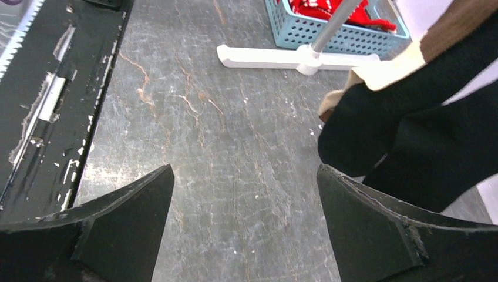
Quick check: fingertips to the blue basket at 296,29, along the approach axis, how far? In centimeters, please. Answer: Estimated 38.4 centimeters.
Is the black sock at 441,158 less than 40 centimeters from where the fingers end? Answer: yes
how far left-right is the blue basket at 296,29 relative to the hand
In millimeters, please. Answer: It's 93 millimeters to the right.
